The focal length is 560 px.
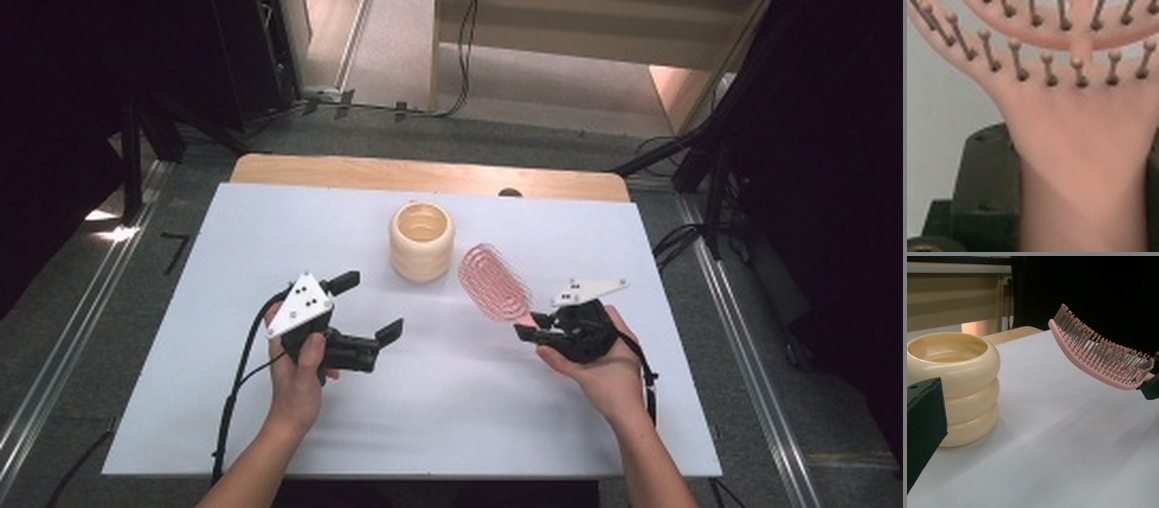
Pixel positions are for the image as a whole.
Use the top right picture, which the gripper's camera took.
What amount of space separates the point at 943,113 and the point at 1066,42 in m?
0.10

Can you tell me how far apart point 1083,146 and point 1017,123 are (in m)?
0.01

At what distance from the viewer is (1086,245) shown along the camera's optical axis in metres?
0.09

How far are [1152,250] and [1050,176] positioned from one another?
0.069 ft

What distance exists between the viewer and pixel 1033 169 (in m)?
0.09

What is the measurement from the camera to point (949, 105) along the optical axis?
195mm

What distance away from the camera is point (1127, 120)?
0.10 metres

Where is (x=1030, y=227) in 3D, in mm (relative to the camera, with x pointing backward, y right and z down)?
(-92, 0, 17)

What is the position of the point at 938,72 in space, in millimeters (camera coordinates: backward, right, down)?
(-203, -34, -19)

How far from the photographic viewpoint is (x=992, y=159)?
95 millimetres

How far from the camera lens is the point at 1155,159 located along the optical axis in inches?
3.73

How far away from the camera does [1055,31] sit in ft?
0.31

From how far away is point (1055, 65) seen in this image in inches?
3.77

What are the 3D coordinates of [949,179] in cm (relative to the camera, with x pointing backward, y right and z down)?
(-18.0, -2.7, 1.8)

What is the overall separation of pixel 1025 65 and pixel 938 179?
9.5 centimetres

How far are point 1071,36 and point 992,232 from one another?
3.7cm

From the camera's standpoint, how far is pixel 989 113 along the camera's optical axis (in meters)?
0.19
